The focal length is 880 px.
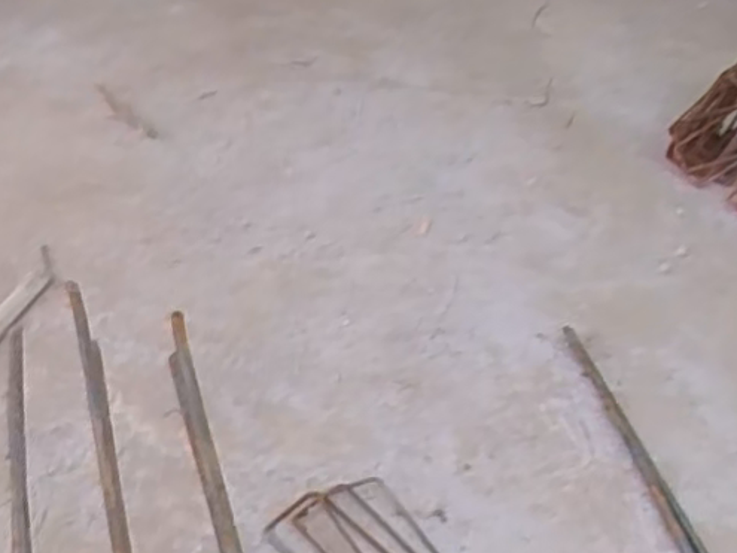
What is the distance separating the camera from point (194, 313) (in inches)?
42.81

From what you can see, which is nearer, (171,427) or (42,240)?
(171,427)

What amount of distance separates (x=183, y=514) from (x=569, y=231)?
2.333 ft

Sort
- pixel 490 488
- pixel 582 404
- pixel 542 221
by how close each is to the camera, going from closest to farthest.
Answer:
pixel 490 488 < pixel 582 404 < pixel 542 221

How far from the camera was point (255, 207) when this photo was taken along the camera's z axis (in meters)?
1.357

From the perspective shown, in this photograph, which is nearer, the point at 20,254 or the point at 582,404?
the point at 582,404

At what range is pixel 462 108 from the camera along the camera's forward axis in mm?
1539

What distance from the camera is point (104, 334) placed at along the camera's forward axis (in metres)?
1.038

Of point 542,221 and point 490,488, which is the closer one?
point 490,488

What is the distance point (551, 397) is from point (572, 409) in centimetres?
2.6

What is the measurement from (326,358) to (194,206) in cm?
45.5

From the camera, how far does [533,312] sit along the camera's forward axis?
1.107 m

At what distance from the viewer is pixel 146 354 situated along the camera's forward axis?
0.995m

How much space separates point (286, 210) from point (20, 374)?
500mm

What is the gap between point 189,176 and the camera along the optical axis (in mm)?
1420

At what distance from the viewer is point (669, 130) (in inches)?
55.75

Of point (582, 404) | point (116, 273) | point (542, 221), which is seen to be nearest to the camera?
point (582, 404)

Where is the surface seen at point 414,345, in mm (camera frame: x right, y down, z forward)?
(54, 82, 1042)

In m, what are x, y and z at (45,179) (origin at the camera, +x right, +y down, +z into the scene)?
(-0.499, -0.149, 1.326)

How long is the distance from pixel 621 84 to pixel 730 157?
0.902 feet

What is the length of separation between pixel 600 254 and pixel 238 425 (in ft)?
1.929

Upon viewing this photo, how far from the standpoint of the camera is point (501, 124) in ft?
4.897

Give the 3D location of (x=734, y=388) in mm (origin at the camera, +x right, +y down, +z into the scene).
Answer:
(424, 130, 1044)
